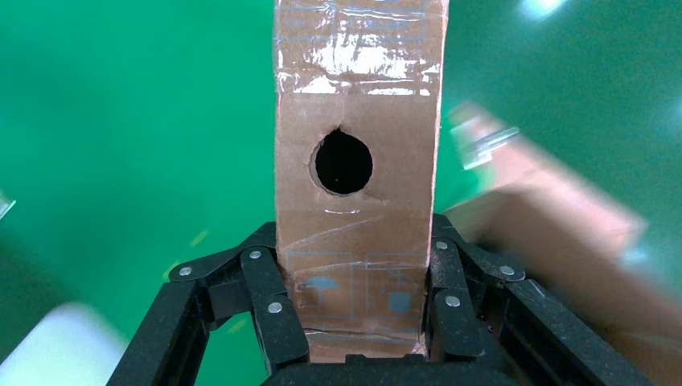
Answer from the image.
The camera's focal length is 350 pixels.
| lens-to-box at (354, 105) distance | 10.2 cm |
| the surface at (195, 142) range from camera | 44.3 cm |
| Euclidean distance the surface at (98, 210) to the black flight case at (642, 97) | No black flight case visible |
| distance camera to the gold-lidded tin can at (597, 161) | No gold-lidded tin can in view |
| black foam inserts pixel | Black foam inserts not visible |
